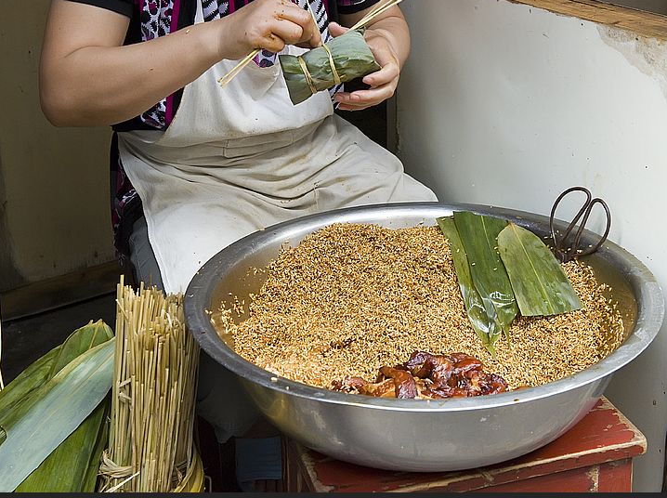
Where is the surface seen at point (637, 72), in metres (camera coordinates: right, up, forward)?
(0.57, 0.33, 1.61)

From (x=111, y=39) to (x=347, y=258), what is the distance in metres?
0.65

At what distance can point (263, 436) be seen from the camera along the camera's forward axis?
191 centimetres

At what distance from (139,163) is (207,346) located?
0.79 metres

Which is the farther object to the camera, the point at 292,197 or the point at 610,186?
the point at 292,197

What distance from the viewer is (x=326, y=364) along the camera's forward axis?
1495mm

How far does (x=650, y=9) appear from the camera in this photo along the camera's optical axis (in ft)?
12.2

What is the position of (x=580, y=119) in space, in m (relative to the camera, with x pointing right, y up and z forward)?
(0.51, 0.27, 1.79)

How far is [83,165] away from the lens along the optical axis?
342 centimetres

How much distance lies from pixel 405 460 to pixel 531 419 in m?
0.20

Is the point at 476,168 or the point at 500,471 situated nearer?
the point at 500,471

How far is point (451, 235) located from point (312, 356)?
1.59 ft

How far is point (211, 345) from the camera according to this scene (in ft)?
4.51

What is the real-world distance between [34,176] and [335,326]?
2100mm

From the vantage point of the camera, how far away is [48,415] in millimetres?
1658

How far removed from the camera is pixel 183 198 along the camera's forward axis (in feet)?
6.47

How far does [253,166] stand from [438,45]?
24.2 inches

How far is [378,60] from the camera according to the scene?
1.85 metres

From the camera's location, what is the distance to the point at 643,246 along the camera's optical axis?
5.52 feet

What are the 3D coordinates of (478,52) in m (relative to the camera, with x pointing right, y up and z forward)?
(0.35, 0.48, 2.11)
